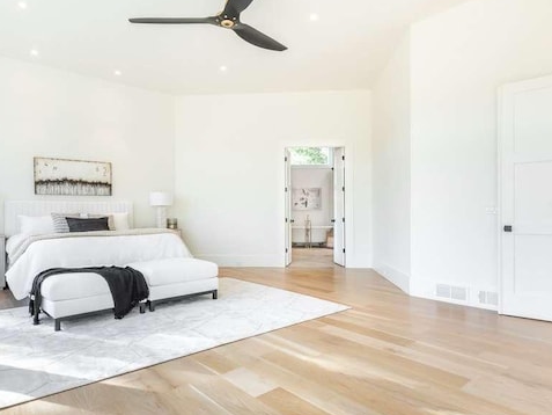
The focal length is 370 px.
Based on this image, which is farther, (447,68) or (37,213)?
(37,213)

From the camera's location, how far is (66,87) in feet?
19.3

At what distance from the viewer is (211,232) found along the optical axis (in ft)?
23.5

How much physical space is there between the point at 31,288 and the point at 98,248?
0.87 m

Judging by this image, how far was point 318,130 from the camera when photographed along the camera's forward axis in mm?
7080

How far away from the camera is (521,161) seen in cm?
370

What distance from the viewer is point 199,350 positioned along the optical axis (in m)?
2.74

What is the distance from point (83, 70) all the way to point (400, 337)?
599 centimetres

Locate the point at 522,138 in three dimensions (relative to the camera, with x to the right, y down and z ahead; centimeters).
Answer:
(242, -68, 370)

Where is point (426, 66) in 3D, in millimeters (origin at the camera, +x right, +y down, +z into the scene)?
(1831, -1717, 4563)

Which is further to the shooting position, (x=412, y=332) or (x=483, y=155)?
(x=483, y=155)

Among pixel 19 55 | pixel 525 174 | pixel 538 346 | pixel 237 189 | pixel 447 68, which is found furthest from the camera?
pixel 237 189

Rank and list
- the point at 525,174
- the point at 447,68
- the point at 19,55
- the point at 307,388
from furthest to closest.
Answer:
the point at 19,55
the point at 447,68
the point at 525,174
the point at 307,388

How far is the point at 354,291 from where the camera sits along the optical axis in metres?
4.88

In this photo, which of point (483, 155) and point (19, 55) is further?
point (19, 55)

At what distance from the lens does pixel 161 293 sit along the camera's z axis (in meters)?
3.81

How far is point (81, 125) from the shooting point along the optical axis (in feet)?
19.9

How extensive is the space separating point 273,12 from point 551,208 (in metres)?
3.52

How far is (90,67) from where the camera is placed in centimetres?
577

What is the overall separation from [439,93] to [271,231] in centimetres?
381

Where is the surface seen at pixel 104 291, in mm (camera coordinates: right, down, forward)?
(-1634, 799, 3404)

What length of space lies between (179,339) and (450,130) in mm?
3724

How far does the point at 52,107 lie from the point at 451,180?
5.93 m
